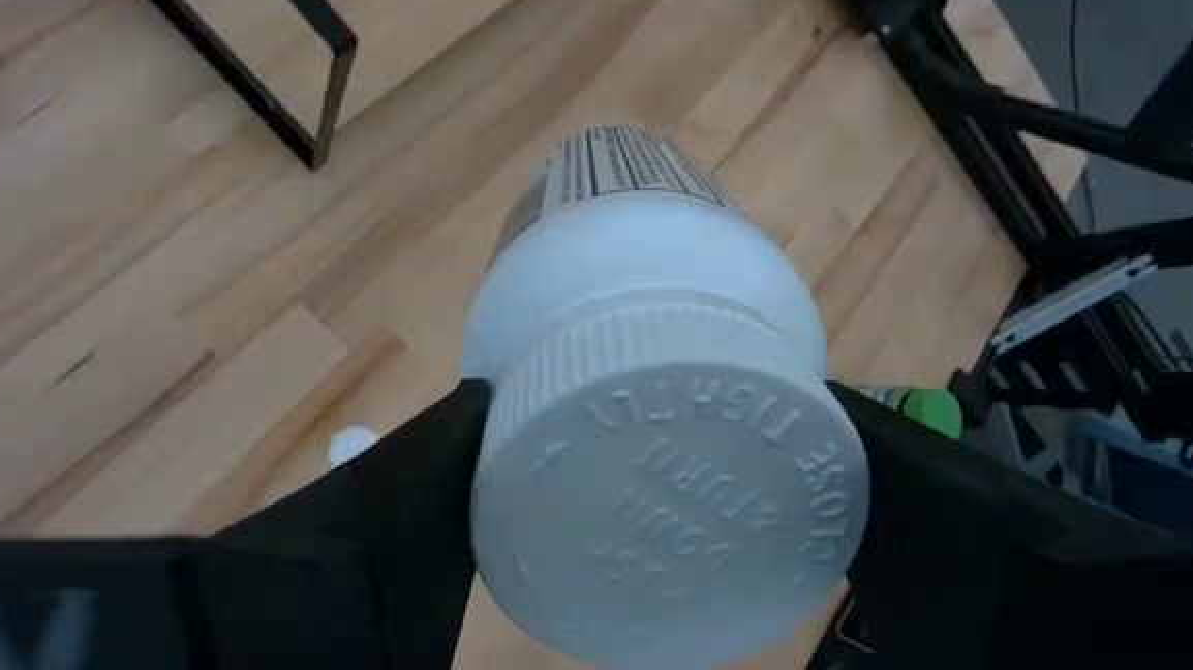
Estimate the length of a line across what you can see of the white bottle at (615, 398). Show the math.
True size ≈ 4.0 cm
Edge pixels: (492, 405), (825, 388)
Size in pixels = √((825 - 492)² + (405 - 388)²) = 333 px
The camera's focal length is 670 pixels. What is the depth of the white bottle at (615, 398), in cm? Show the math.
Distance = focal length × true size / size in pixels = 670 × 4.0 / 333 = 8.0 cm
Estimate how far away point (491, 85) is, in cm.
45.7
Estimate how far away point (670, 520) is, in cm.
8.2
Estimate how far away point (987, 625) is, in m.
0.07
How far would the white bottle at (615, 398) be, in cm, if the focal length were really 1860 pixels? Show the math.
Distance = focal length × true size / size in pixels = 1860 × 4.0 / 333 = 22.3 cm
